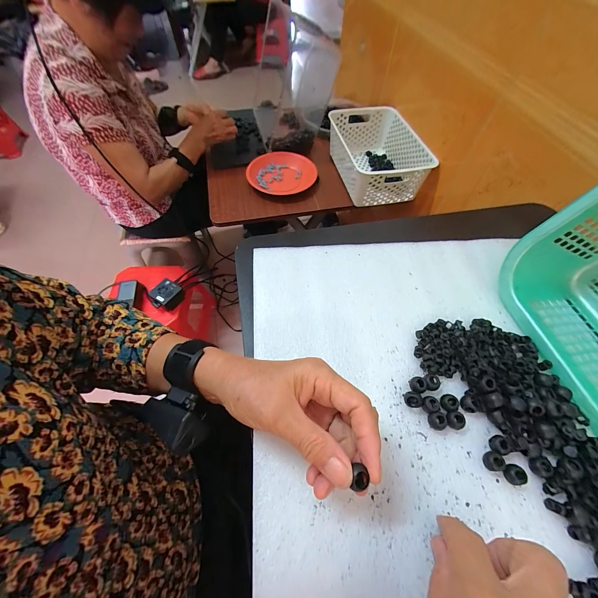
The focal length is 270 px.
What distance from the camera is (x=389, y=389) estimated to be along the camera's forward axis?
10.42 inches

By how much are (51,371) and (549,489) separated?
1.405 feet

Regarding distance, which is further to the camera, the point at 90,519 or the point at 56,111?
the point at 56,111

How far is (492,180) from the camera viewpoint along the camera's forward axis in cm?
53.4

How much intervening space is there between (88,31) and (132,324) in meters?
0.791

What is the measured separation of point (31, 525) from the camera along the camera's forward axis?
172mm

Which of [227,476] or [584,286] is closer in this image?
[584,286]

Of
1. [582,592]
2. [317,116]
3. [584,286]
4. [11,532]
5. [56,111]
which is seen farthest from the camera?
[317,116]

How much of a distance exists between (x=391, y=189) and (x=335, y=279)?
499 mm

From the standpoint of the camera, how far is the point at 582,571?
0.647 feet

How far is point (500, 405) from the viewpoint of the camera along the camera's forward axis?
0.241 meters

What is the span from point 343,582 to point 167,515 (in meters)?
0.200

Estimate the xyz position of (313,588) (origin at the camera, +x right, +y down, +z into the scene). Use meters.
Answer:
(0.010, 0.204, 0.190)

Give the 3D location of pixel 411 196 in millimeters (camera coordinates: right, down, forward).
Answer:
(310, -284, 743)

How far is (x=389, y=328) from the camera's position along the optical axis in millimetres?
301

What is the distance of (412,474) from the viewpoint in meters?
0.228

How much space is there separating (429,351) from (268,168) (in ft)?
2.402

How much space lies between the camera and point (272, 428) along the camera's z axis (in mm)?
187

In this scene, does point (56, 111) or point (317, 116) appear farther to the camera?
point (317, 116)

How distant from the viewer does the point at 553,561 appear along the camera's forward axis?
14.9 cm

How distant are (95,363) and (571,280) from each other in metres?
0.560

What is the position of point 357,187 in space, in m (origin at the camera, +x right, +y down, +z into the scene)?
(0.153, -0.290, 0.702)

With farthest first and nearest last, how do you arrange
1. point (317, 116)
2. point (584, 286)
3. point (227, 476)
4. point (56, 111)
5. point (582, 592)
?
point (317, 116) > point (56, 111) > point (227, 476) > point (584, 286) > point (582, 592)
